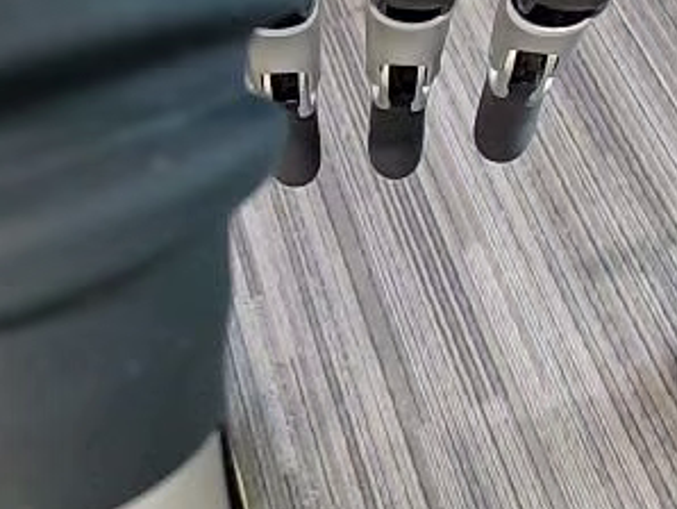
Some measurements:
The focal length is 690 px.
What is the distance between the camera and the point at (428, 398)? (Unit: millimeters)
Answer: The point at (428, 398) sits about 600 mm away.
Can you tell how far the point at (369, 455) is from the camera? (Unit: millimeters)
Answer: 614 mm from the camera.
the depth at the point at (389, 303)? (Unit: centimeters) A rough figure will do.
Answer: I'd estimate 63 cm.
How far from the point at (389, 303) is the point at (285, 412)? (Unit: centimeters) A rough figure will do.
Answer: About 14 cm.
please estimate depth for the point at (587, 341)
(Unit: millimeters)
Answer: Close to 554 mm.
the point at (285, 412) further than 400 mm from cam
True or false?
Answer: true
